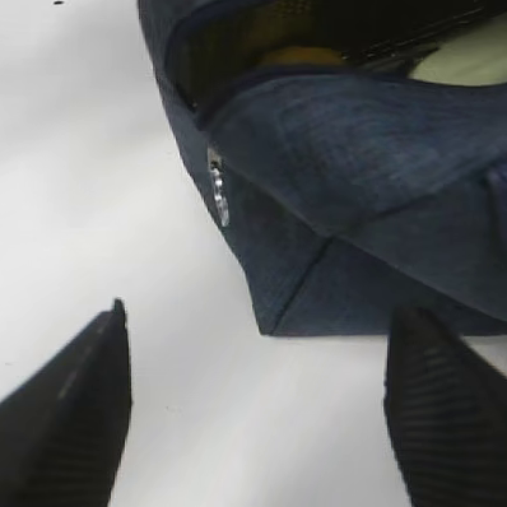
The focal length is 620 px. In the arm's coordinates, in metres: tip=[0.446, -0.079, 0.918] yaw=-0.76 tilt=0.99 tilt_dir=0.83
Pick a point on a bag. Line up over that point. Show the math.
Bag: pixel (426, 181)
Where the gripper would land: (261, 489)
Error right in the picture ≈ 0.038 m
Error up in the picture ≈ 0.038 m
Picture right, in the arm's axes = (cos(yaw), sin(yaw)) = (cos(-0.76), sin(-0.76)) = (0.725, -0.689)
Picture up, in the arm's axes = (-sin(yaw), cos(yaw)) = (0.689, 0.725)
Move = error right * picture right + error up * picture up = 0.038 * (0.725, -0.689) + 0.038 * (0.689, 0.725) = (0.054, 0.001) m
Target = tip + move = (0.446, -0.079) + (0.054, 0.001) = (0.500, -0.078) m
Distance to move = sqrt(0.054^2 + 0.001^2) = 0.054 m
Lined up before the move (within 0.02 m)? 0.054 >= 0.02, so no
